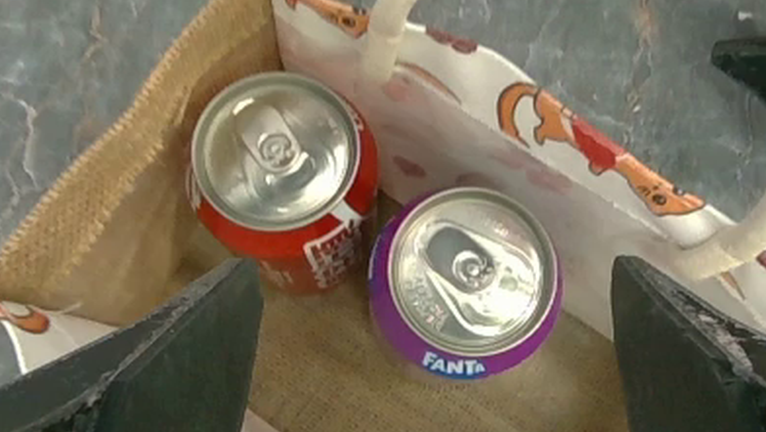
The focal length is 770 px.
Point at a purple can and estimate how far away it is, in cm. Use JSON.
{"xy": [464, 264], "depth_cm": 23.9}
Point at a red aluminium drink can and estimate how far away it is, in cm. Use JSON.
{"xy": [286, 157], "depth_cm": 24.7}
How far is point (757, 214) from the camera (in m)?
0.189
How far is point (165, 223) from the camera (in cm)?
28.6
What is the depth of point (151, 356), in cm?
9.4
